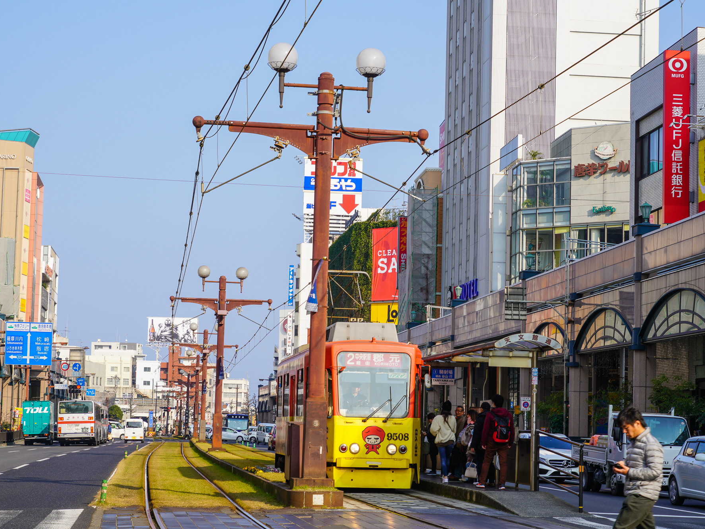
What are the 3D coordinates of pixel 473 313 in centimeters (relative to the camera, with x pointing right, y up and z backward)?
(633, -254, -4767)

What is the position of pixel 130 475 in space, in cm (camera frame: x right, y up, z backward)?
(-528, -501, -2164)

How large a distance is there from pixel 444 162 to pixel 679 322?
42907 mm

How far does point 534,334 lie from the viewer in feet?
79.6

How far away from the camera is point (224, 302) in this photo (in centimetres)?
4077

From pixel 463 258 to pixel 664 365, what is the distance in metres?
31.5

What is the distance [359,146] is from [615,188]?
35952 millimetres

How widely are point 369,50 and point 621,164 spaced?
36342mm

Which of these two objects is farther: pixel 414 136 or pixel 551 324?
pixel 551 324

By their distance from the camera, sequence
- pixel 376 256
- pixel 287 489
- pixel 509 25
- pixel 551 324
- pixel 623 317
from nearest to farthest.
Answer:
pixel 287 489, pixel 623 317, pixel 551 324, pixel 509 25, pixel 376 256

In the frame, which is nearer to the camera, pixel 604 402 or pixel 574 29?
pixel 604 402

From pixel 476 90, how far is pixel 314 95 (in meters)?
45.9

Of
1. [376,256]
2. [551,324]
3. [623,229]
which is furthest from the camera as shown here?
[376,256]

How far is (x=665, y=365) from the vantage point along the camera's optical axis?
29.6 m

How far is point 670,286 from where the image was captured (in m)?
28.1

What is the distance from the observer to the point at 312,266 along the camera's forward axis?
15.6m

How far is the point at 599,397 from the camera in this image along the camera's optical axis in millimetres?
33312

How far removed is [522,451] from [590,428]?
1804 cm

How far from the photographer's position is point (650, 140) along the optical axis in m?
35.9

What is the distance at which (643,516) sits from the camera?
8.01 m

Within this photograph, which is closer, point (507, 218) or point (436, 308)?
point (507, 218)

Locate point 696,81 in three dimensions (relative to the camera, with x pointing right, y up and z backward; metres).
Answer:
(12.20, 6.50, -32.43)

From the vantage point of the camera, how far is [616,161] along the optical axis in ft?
161
